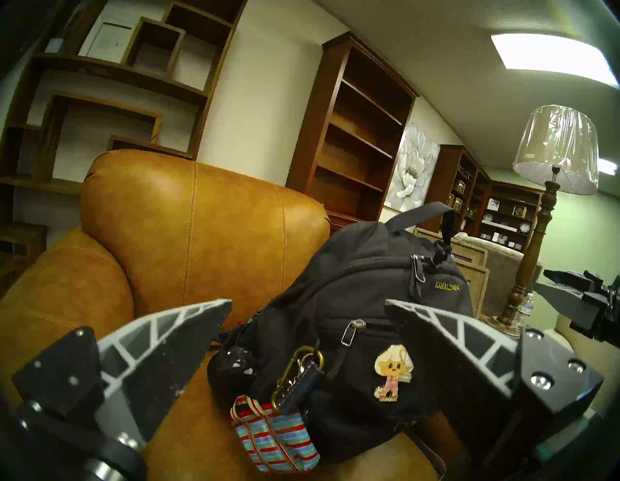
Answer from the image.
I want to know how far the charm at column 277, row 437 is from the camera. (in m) Close to 0.215 metres.
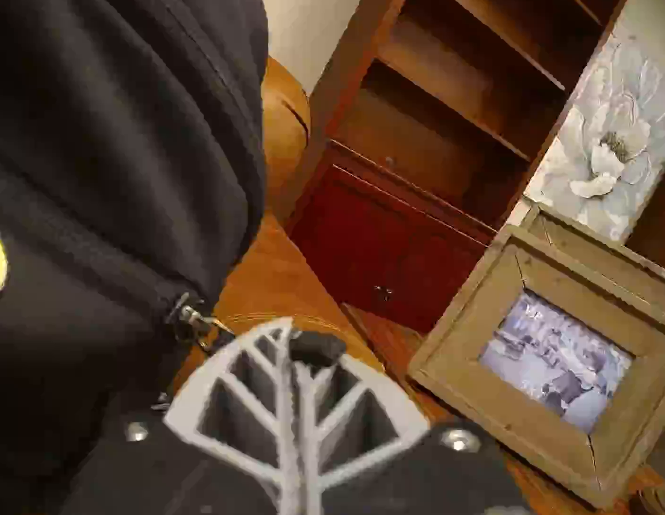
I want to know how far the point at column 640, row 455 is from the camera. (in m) Close to 0.543 metres.
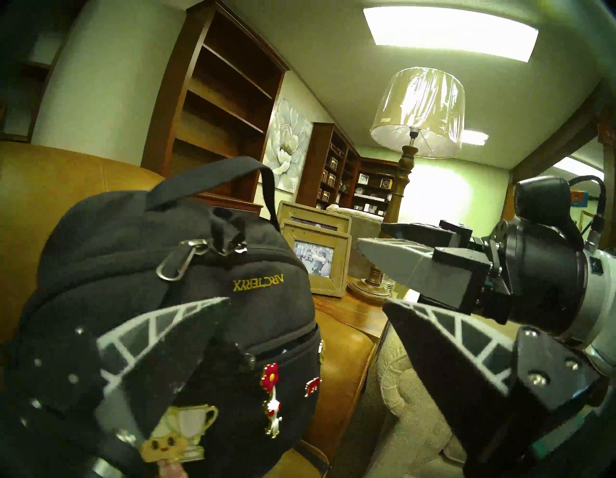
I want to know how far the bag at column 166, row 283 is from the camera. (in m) Close to 0.118 metres.
